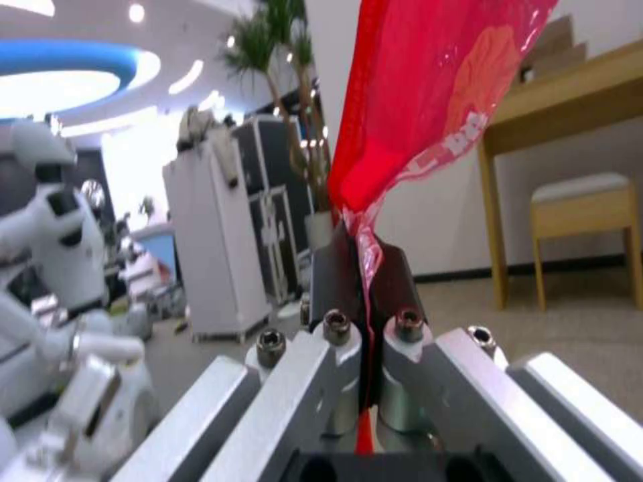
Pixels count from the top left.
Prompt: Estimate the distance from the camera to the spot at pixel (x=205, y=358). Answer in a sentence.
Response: The estimated depth of the spot at pixel (x=205, y=358) from the camera is 210 cm.

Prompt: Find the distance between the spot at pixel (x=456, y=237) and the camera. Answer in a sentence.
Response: The spot at pixel (x=456, y=237) appears at a camera distance of 207 cm.

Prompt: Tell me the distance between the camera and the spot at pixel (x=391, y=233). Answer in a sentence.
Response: The spot at pixel (x=391, y=233) appears at a camera distance of 231 cm.

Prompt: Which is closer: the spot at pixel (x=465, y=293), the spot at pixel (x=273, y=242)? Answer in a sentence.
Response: In this photo, of the spot at pixel (x=465, y=293) and the spot at pixel (x=273, y=242), the one closer to the camera is the spot at pixel (x=465, y=293).

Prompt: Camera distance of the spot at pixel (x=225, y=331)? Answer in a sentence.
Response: Measured from the camera, the spot at pixel (x=225, y=331) is 226 cm away.

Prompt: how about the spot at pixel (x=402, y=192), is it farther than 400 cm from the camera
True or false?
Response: False

